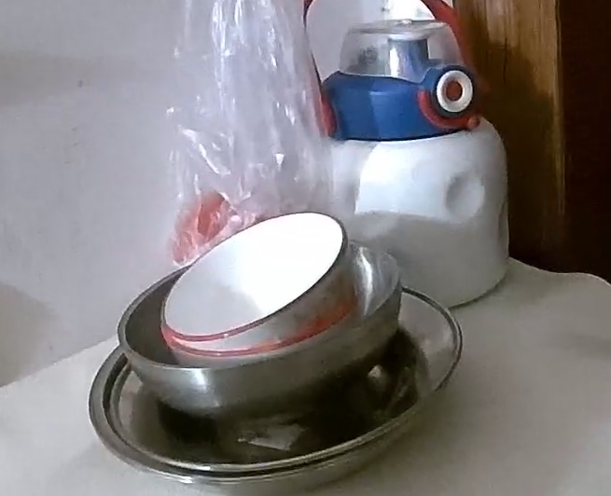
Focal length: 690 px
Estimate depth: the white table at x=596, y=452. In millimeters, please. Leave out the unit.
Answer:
257
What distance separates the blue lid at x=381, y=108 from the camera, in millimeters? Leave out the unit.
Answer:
347
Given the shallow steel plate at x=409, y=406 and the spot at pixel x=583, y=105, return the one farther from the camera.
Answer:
spot at pixel x=583, y=105
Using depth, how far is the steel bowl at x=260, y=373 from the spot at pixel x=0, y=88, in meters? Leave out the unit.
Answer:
0.228
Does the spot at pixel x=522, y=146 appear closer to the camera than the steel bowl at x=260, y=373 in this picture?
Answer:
No.
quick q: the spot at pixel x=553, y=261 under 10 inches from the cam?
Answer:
No.
